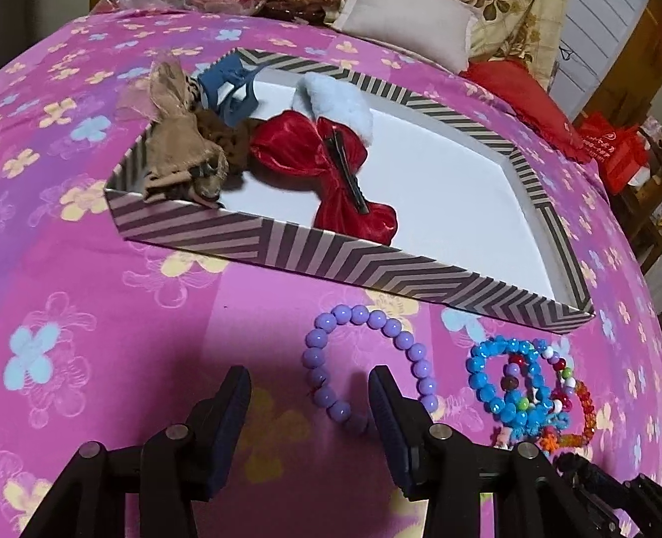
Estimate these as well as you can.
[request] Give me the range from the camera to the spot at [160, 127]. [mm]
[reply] About 120 millimetres from the camera.
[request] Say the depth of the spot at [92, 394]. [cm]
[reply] About 9.4 centimetres.
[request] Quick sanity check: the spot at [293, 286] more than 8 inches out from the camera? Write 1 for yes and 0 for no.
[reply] 0
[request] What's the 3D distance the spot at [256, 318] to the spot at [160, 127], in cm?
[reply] Straight line: 10.6 centimetres.
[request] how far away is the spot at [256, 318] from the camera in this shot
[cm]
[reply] Somewhere near 13.9 centimetres.
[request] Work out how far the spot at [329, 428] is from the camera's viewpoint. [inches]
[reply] Roughly 4.7 inches.
